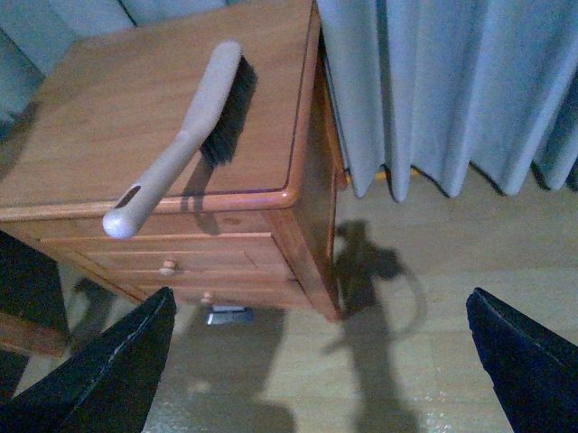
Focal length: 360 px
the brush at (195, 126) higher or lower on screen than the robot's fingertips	Higher.
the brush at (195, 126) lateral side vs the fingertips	Left.
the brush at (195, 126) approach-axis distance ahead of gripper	10.5 inches.
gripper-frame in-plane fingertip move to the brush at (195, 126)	Left 3.9 inches, down 1.0 inches.
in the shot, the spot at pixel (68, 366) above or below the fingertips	Below.
